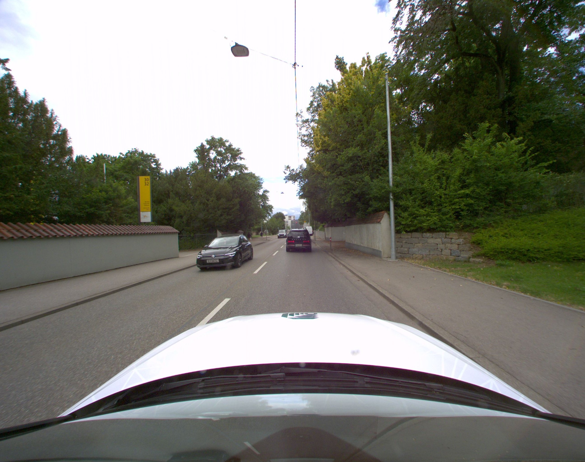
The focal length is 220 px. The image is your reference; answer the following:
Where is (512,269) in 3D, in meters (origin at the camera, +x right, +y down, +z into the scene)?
(6.47, 1.18, 6.55)

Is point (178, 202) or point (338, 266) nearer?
point (338, 266)

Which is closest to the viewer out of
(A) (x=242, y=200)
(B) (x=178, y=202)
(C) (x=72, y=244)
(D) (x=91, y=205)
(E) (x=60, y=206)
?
(C) (x=72, y=244)

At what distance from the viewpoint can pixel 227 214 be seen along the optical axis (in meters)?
27.0

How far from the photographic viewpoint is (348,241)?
1731 centimetres

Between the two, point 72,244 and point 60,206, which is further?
point 60,206

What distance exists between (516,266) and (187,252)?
22983 mm

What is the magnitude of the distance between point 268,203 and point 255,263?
50550mm

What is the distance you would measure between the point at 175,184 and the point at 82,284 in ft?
63.0

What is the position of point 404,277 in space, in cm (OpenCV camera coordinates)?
(312, 135, 631)

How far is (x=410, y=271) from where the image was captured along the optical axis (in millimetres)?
7025

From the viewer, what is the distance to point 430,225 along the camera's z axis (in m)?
9.00

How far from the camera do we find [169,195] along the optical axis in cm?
2285

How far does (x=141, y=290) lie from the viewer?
6.43 m

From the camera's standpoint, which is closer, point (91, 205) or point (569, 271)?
point (569, 271)

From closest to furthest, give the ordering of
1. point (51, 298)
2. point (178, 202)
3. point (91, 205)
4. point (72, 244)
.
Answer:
point (51, 298), point (72, 244), point (91, 205), point (178, 202)

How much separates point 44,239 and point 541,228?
17.2m

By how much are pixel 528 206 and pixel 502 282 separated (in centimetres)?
592

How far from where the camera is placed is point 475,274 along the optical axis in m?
6.13

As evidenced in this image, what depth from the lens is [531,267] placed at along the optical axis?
6511mm

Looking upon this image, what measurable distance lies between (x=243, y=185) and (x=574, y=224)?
1058 inches

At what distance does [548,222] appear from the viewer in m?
8.16

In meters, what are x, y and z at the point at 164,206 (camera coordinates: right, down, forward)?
(-13.92, -2.36, 23.06)
